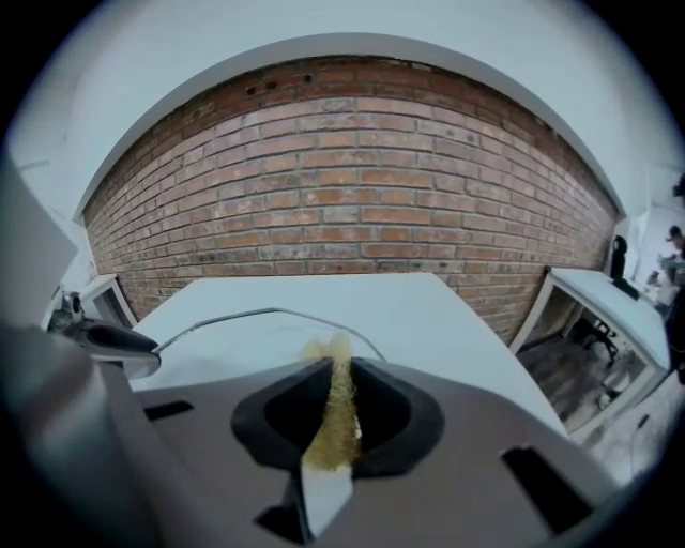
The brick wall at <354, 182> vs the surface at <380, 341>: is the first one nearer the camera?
no
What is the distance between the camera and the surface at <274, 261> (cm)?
Approximately 56.0 centimeters.
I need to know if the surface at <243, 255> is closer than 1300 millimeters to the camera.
yes
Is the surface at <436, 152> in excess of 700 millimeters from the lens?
no
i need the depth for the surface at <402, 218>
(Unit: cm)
Its depth is about 49.2 centimeters.
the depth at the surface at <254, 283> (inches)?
Looks like 17.4 inches.
